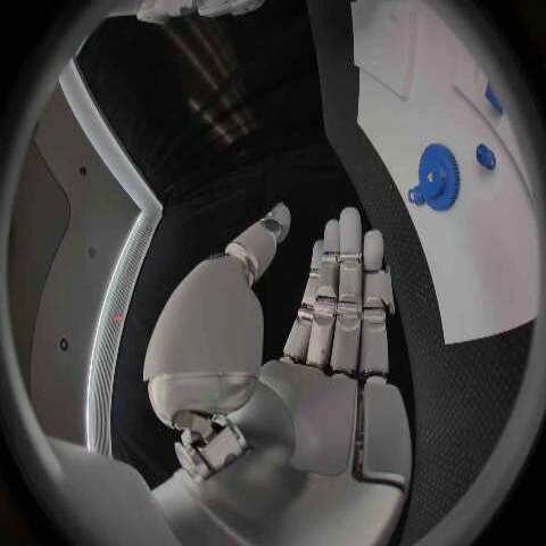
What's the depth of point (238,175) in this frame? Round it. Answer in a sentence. The estimated depth of point (238,175) from the camera is 118 cm.
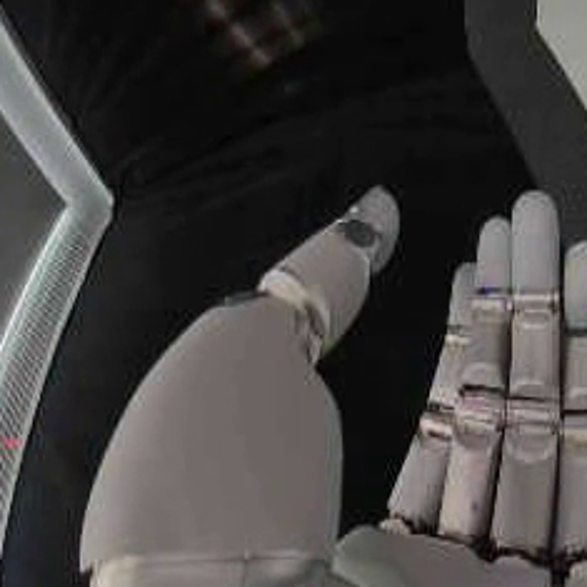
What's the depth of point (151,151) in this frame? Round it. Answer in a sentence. The estimated depth of point (151,151) from the camera is 154 cm.
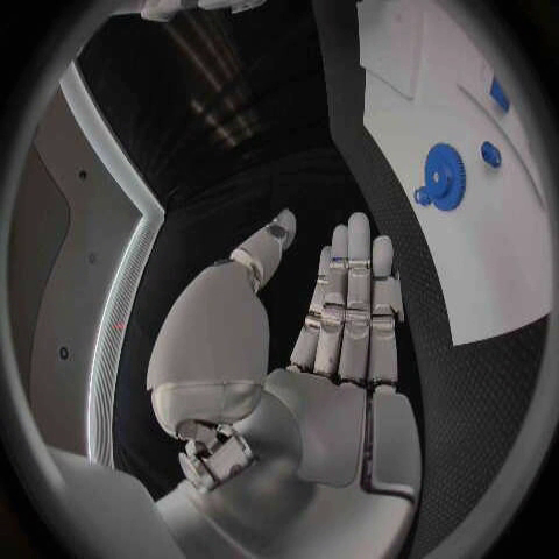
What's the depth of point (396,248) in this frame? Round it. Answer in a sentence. The estimated depth of point (396,248) from the camera is 25 cm.
